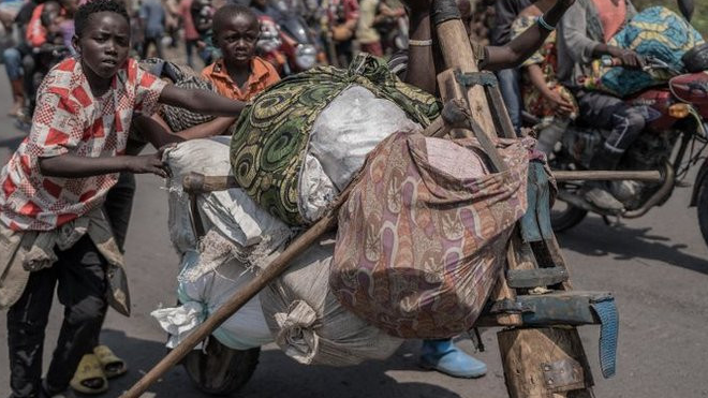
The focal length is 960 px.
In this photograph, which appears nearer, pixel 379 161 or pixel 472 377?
pixel 379 161

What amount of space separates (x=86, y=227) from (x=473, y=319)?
5.96 feet

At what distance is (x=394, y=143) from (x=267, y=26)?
5.06 metres

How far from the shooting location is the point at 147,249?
6.57 m

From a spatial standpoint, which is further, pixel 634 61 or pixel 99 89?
pixel 634 61

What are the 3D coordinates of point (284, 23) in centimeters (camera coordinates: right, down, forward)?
(-60, -152, 820)

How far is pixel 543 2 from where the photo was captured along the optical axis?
610 cm

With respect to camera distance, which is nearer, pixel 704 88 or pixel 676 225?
pixel 704 88

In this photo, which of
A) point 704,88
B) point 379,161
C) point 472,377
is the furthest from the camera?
point 704,88

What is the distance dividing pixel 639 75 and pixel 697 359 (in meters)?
1.93

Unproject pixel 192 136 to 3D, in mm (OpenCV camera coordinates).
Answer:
(-664, -256, 3902)

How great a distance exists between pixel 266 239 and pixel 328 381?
1400 mm

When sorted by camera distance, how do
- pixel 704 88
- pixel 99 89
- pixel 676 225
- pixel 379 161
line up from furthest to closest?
pixel 676 225 > pixel 704 88 > pixel 99 89 > pixel 379 161

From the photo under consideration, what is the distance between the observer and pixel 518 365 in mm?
2665

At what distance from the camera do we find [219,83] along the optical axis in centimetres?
442

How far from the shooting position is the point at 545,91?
592 cm

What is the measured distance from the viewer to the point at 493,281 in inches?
104

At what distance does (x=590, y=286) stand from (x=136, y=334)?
101 inches

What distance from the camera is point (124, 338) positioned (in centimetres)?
500

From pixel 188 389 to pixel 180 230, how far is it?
1.07 metres

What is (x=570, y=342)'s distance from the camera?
268cm

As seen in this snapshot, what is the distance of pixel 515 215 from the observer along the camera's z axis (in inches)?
97.7

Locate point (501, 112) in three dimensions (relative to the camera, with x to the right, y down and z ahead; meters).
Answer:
(0.46, -0.27, 2.99)
